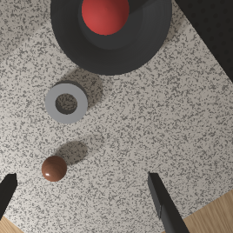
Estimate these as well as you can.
What left-right and up-down translation of the end effector aligns it with the ball seen at (105, 10), leaving depth alone?
Answer:
2.0 cm to the right and 11.3 cm up
Could you work out how far sideways the hand must move to line up with the plate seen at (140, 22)?
Answer:
6.8 cm to the right
I need the distance between the fingertips and the roll of tape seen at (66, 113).
Answer:
19.1 cm
How much approach distance remains between the fingertips and the plate?
Answer:
19.5 cm
how much further does the gripper need to advance to be level with the ball seen at (105, 10)
Answer:
13.9 cm
